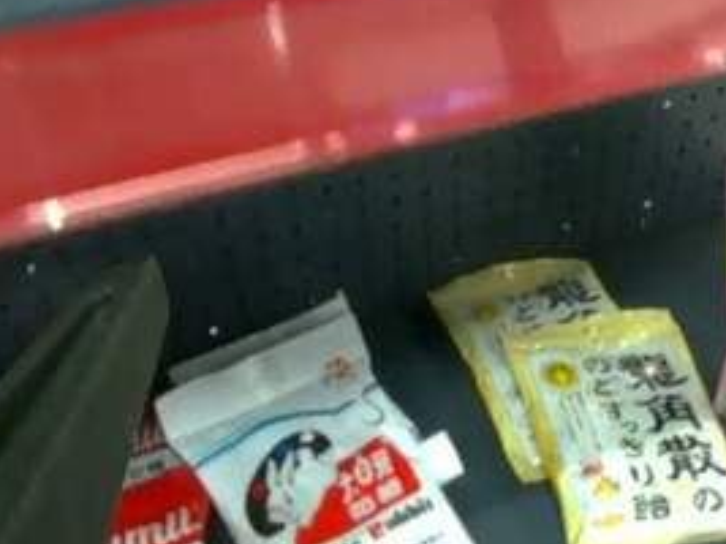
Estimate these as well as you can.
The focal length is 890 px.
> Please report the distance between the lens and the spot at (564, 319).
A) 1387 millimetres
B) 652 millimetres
B
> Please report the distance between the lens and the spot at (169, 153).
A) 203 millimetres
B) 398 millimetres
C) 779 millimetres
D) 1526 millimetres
A
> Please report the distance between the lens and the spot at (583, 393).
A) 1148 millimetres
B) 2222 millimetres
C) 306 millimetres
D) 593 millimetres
D
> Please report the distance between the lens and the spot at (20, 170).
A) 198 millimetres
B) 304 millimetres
A
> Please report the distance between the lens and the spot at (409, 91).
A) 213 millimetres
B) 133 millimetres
A
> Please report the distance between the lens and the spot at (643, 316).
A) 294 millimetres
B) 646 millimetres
B
